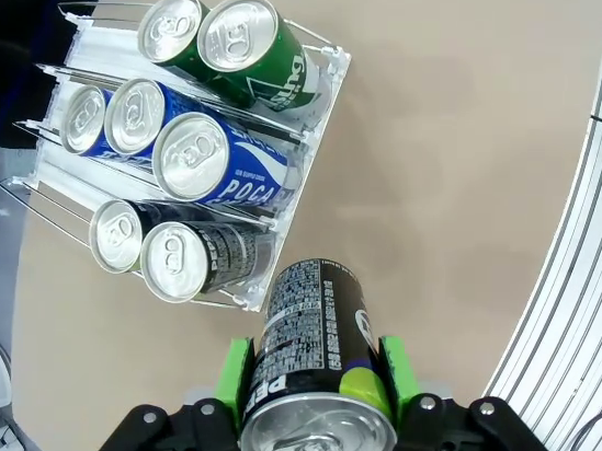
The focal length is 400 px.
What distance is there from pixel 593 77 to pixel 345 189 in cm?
25.9

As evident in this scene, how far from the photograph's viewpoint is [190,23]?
22.3 centimetres

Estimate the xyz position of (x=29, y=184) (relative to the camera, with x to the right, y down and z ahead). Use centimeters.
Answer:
(-37.4, -5.8, 45.0)

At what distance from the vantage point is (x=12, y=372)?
0.496 m

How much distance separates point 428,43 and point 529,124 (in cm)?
11.4

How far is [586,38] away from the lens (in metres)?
0.269

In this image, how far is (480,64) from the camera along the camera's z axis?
11.89 inches

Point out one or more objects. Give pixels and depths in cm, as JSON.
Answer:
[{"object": "black Pepsi can", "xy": [311, 331], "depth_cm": 13.0}]

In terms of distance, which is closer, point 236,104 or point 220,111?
point 236,104

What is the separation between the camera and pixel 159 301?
0.396 meters

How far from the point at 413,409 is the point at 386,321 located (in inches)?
9.44

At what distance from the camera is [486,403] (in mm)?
96

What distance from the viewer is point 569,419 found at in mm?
389

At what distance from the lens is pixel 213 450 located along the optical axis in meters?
0.087

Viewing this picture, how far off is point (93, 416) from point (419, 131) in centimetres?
52.2

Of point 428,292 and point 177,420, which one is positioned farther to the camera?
point 428,292

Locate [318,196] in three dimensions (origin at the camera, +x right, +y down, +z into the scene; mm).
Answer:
(15, -26, 345)

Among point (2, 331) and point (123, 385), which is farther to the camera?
point (2, 331)
